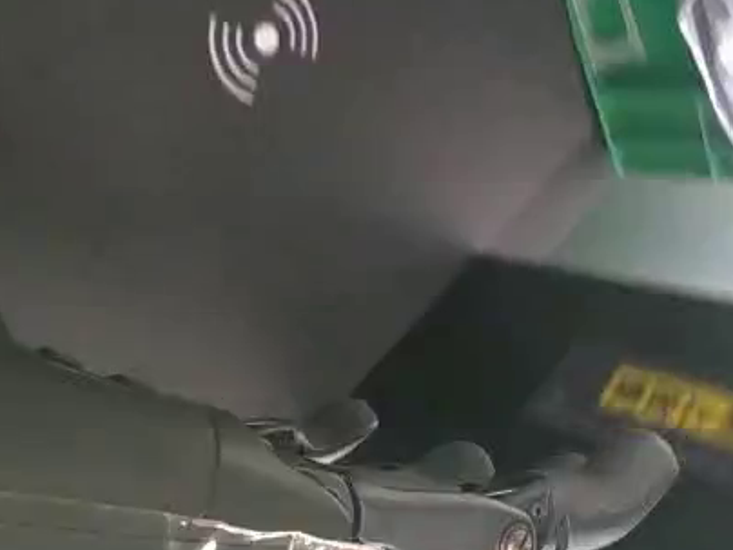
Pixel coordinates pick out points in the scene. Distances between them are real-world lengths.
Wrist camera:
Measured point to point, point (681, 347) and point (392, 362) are 14 cm apart.
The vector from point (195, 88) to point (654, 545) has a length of 24 cm.
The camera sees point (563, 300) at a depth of 38 cm.
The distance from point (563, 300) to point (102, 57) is 23 cm.
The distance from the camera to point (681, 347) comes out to 33 cm.
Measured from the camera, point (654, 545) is 27 cm away.
